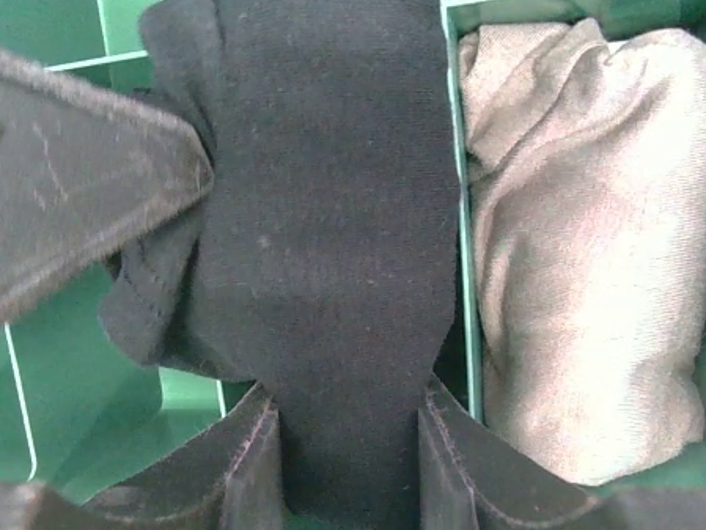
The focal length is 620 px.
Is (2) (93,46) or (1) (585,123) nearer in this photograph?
(1) (585,123)

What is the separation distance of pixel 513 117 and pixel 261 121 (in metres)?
0.067

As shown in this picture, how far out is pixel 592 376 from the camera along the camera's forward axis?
13.8cm

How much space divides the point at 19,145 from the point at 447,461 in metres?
0.073

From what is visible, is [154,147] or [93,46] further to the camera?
[93,46]

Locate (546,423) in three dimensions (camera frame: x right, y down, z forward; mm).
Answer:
(45, 37, 142)

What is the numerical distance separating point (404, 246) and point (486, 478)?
0.046 m

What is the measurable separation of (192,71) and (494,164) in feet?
0.241

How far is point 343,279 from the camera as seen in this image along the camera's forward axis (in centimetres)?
10.5

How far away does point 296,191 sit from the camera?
104 mm

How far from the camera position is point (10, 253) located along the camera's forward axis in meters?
0.085

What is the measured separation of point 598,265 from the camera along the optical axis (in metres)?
0.137

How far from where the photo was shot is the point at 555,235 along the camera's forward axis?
14.0 centimetres

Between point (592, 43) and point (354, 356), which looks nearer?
point (354, 356)

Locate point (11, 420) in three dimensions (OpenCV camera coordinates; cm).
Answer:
(-11.2, 5.1, 19.9)

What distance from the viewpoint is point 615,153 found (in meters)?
0.137

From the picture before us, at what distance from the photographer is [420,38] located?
10.4 cm

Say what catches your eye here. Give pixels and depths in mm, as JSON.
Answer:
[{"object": "underwear", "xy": [326, 154], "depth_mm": 104}]
